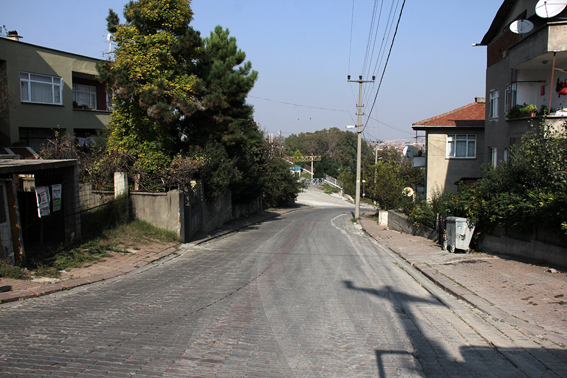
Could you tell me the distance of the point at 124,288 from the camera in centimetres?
818

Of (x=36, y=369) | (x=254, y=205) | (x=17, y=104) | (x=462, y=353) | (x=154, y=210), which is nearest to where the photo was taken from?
(x=36, y=369)

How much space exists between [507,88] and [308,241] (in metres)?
11.5

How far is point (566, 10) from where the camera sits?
1548 cm

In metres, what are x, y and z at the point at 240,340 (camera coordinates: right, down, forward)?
(-0.59, 2.05, 5.49)

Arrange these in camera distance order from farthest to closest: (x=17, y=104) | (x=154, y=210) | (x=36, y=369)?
(x=17, y=104)
(x=154, y=210)
(x=36, y=369)

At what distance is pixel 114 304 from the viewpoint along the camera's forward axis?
7066mm

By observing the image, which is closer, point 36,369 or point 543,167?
point 36,369

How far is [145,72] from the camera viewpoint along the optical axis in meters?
15.6

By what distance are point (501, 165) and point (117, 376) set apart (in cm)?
1191

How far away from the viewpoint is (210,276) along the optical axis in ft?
31.1

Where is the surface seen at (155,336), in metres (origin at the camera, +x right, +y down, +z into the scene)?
(-1.77, 2.04, 5.59)

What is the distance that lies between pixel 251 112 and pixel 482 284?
47.5 feet

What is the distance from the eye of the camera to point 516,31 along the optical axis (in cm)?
1622

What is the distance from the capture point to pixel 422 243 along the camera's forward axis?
16.0 meters

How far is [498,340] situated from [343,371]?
273cm

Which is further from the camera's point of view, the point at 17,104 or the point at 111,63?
the point at 17,104

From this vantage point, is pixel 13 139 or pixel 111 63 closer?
pixel 111 63

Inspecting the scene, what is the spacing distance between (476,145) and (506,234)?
52.2ft

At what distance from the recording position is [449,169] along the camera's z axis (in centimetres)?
2659

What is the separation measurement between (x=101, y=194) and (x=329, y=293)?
29.9 ft

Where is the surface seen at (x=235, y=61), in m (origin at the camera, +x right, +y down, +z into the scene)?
(-2.30, -6.13, 19.36)

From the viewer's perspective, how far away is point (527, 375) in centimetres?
474
